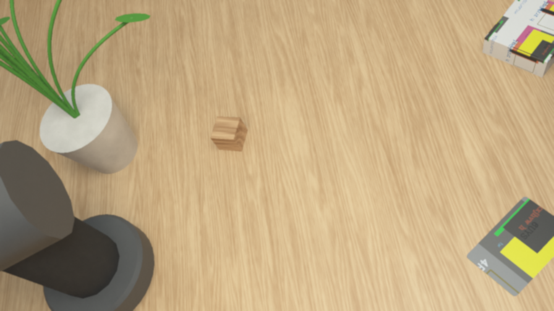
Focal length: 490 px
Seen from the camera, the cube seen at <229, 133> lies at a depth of 22.5 inches.
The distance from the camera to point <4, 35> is 21.3 inches.
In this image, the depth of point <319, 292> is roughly 19.2 inches.
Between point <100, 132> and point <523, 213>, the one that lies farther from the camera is point <100, 132>.
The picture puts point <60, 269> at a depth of 17.8 inches.
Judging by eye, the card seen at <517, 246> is 18.0 inches from the camera.
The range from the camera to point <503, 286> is 17.5 inches.
